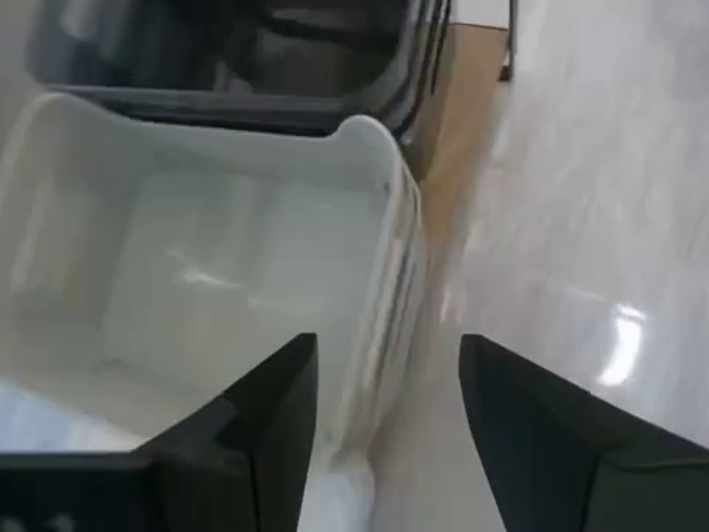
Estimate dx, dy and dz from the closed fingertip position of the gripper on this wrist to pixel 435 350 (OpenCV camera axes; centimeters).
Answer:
(4.5, 3.7, 21.2)

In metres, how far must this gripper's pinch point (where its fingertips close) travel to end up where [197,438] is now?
0.057

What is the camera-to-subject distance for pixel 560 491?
6.6 cm

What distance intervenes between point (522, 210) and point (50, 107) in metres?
0.288

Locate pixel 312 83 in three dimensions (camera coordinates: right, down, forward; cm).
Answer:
(-2.9, -12.5, 32.9)

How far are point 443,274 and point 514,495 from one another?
0.828ft

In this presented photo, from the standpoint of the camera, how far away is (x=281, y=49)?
0.337 meters

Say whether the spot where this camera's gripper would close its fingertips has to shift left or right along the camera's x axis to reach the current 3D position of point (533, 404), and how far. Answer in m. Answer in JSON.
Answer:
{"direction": "right", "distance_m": 0.019}

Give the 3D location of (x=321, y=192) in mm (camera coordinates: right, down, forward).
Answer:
(-22, -47, 311)

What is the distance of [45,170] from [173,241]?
8.9cm

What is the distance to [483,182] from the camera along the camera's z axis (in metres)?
0.330

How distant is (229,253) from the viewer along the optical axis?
1.054 feet

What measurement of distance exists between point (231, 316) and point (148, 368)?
70 millimetres

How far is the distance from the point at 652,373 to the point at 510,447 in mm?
257

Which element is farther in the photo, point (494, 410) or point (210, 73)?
point (210, 73)

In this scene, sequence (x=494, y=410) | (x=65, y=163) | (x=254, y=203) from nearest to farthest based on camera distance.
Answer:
(x=494, y=410) < (x=65, y=163) < (x=254, y=203)

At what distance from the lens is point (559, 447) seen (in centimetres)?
6.6

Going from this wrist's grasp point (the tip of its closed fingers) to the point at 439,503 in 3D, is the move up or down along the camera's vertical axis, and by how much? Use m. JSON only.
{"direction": "down", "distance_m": 0.133}

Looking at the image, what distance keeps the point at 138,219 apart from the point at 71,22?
0.412 feet

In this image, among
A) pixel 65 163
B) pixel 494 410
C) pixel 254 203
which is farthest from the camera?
pixel 254 203

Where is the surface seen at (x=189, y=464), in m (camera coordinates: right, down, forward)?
(-0.014, 0.017, 0.040)

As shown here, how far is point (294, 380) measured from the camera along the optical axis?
3.12 inches

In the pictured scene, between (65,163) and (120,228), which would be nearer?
(65,163)

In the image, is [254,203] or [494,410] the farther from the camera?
[254,203]

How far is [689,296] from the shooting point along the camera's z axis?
28.7 centimetres

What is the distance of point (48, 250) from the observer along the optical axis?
280mm

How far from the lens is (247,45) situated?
0.340m
